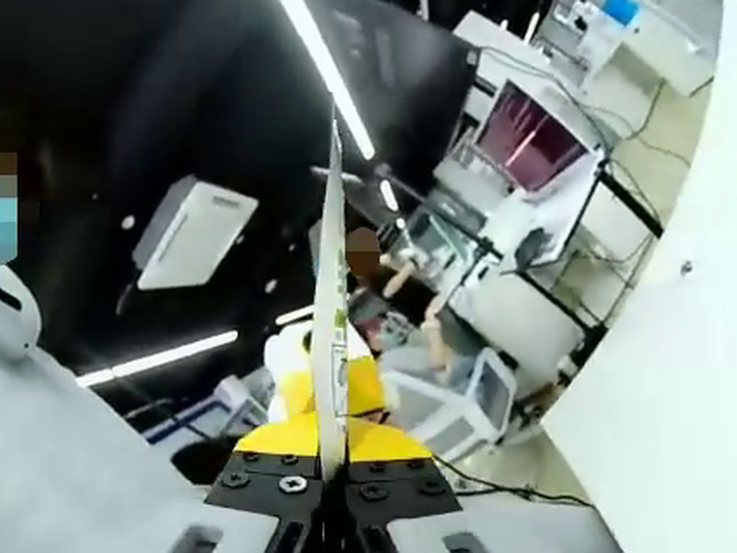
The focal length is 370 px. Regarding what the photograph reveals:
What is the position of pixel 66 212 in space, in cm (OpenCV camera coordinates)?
(-192.9, -38.0, 174.6)

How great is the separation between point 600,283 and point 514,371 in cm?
81.9

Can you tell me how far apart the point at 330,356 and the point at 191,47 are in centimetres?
239.4

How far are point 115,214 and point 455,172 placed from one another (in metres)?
4.481

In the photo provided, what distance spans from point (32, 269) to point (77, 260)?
15.06 inches

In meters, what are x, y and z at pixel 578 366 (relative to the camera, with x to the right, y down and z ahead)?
(1.016, 0.446, 1.528)

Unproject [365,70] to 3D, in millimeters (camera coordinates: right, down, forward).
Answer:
(1, -507, 805)

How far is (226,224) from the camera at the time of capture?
2734mm

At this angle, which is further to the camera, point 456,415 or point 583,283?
point 583,283

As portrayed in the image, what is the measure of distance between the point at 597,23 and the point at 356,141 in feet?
9.431

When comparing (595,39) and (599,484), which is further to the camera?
(595,39)

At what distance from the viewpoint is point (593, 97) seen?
2.729m

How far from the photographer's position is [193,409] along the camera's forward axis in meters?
4.500

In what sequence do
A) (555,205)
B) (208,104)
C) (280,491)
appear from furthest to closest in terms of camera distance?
(208,104) > (555,205) > (280,491)

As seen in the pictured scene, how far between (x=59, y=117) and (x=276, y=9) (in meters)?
1.592

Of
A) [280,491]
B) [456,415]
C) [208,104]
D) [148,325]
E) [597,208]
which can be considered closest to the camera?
[280,491]

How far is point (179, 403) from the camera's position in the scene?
452.7 cm

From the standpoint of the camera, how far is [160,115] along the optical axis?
1906mm

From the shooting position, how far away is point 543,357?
173.0cm

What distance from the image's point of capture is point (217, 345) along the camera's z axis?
4.566m

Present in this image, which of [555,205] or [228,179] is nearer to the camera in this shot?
[555,205]

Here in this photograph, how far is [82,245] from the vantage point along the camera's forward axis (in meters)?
2.014

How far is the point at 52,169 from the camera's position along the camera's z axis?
1.481 metres
